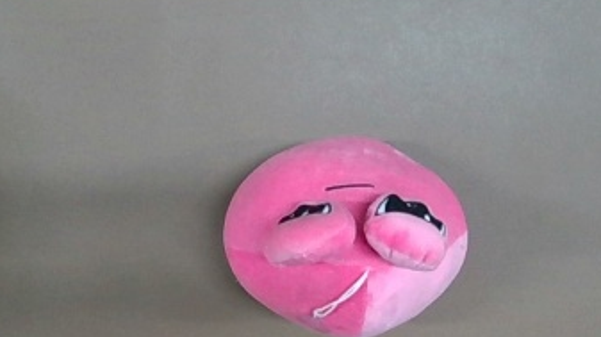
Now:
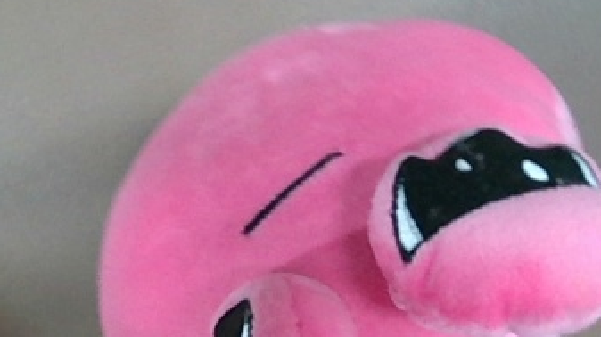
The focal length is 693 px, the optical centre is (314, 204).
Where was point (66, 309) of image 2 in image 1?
[22, 128]
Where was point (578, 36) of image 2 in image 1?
[390, 71]
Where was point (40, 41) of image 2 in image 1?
out of view
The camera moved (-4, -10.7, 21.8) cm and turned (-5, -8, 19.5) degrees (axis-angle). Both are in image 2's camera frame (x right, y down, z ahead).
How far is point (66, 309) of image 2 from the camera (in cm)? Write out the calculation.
Same point in image 1: (22, 128)
Lens distortion: small
Without the rotation = (22, 128) rotated by (5, 8, -19.5) degrees = (109, 155)
Parallax in y = 155 - 309 = -154 px
Pixels from centre = 155 - 204 = -49 px
Depth = (focal length * move down - pixels from centre * move ahead) / parallax = (693 * (-10.7) - (-49) * 21.8) / (-154) = (-7415.1 - (-1068.2)) / (-154) = -6346.9 / (-154) = 41.2 cm
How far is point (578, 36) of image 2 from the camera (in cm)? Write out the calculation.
Same point in image 1: (390, 71)
Lens distortion: small
Without the rotation = (390, 71) rotated by (5, 8, -19.5) degrees = (429, -31)
Parallax in x = 429 - 578 = -149 px
Pixels from centre = 429 - 314 = 115 px
Depth = (focal length * move right - pixels from centre * move ahead) / parallax = (693 * (-4) - 115 * 21.8) / (-149) = (-2772 - 2507) / (-149) = -5279 / (-149) = 35.4 cm
